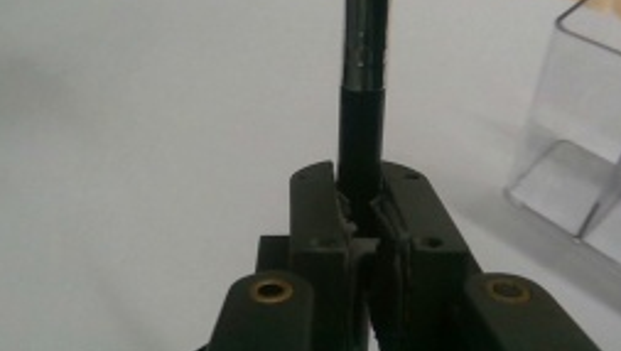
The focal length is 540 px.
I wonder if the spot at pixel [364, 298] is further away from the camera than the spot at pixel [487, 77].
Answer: no
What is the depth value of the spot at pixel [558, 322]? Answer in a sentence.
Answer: The depth is 6.7 centimeters.
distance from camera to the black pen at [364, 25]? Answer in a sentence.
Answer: It's roughly 9.0 centimeters from the lens.
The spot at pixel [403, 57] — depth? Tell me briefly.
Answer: 36.0 centimeters.
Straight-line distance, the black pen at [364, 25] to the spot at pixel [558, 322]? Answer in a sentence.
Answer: It comes to 5.4 centimeters.
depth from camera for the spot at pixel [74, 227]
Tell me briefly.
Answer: Roughly 28.3 centimeters from the viewpoint.
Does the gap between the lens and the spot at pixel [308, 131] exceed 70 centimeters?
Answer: no
